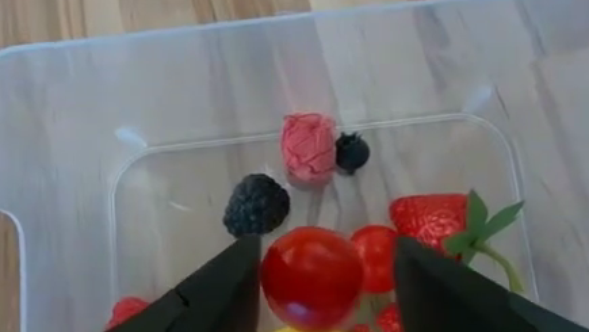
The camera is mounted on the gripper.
Towing the red tomato at column 312, row 271 and the dark berry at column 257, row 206 away from the lens together, is the dark berry the trailing one? Answer: no
Cropping slivers off the image's upper edge, which object is lost sooner, the red tomato at column 312, row 271 or the dark berry? Answer: the dark berry
